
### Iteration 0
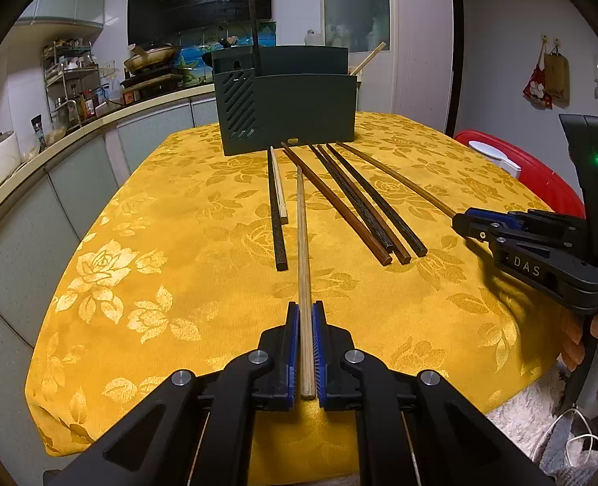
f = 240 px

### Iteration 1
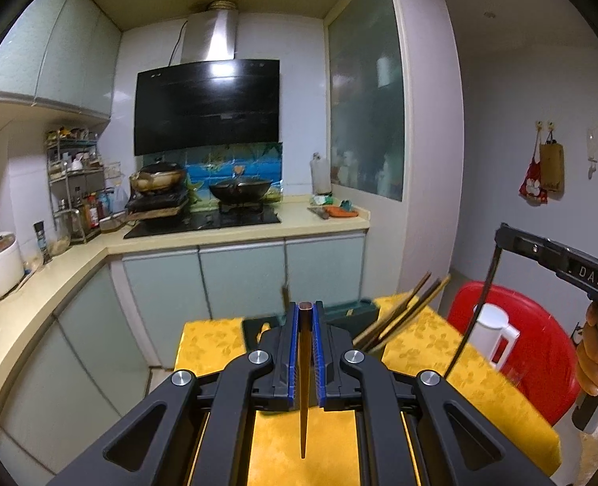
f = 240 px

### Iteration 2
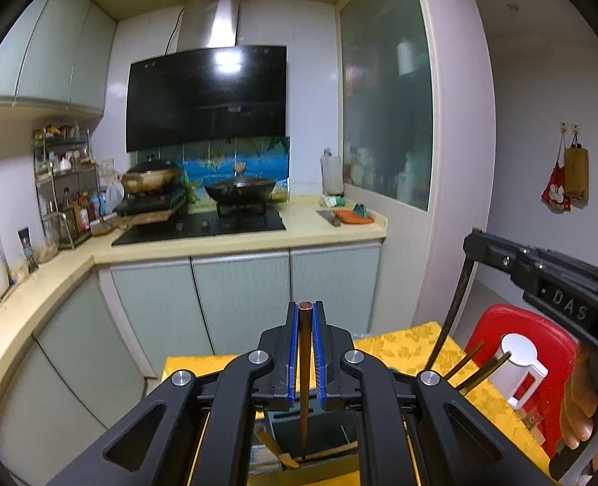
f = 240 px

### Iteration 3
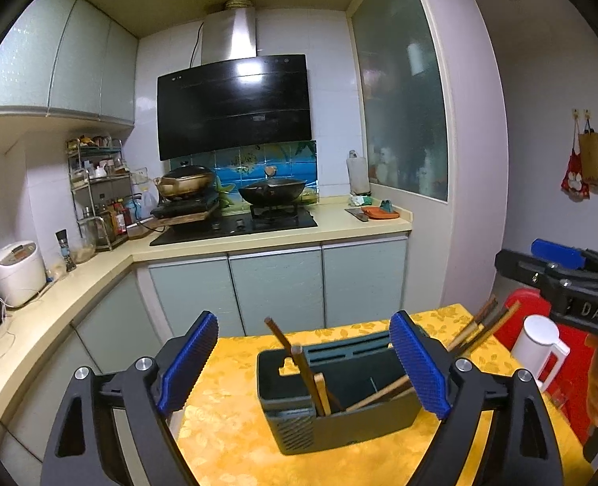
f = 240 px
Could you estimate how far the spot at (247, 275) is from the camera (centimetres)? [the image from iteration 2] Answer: 88.2 centimetres
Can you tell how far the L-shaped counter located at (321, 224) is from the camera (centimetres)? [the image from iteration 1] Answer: 105.9 centimetres
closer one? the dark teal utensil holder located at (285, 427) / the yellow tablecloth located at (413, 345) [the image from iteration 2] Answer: The dark teal utensil holder
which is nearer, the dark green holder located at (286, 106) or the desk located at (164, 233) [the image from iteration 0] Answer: The desk
